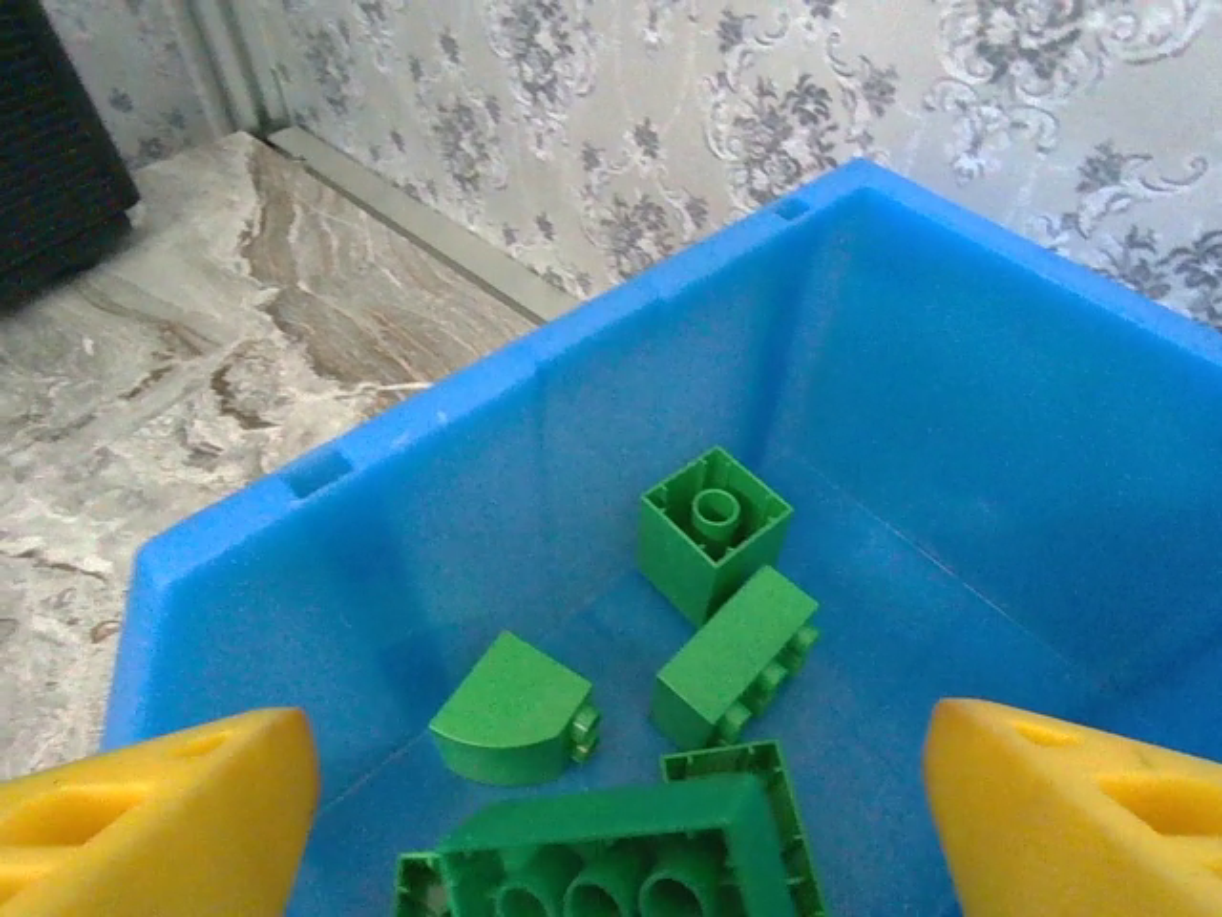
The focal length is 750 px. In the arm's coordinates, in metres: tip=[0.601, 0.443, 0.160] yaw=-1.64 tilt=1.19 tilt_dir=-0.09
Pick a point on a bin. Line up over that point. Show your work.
Bin: pixel (478, 478)
Going straight down, the gripper lands: below the image
Gap right in the image ≈ -0.029 m
Gap up in the image ≈ 0.072 m
Image right, in the arm's axes = (cos(yaw), sin(yaw)) = (cos(-1.64), sin(-1.64)) = (-0.069, -0.998)
Image up, in the arm's axes = (-sin(yaw), cos(yaw)) = (0.998, -0.069)
Move = gap right × image right + gap up × image up = -0.029 × (-0.069, -0.998) + 0.072 × (0.998, -0.069) = (0.074, 0.024) m
Target = tip + move = (0.601, 0.443) + (0.074, 0.024) = (0.675, 0.467) m
Length of the move = √(0.074² + 0.024²) = 0.078 m
Lined up before the move (within 0.02 m)? 0.078 ≥ 0.02, so no
